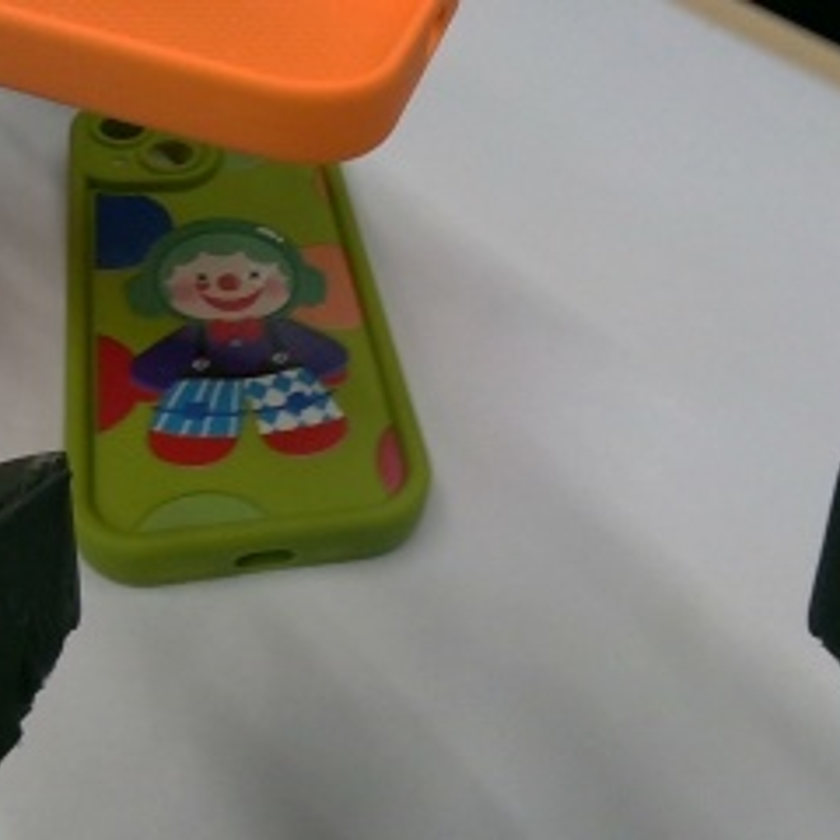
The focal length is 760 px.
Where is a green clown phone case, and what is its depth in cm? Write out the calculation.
Pixel: (246, 446)
Endpoints: (71, 350), (393, 350)
Apparent size = 393 - 71 = 322 px
Physical size ~ 7.3 cm
Distance = focal length * physical size / apparent size = 760 * 7.3 / 322 = 17.2 cm
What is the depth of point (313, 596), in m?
0.16
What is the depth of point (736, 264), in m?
0.24
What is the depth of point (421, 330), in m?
0.20
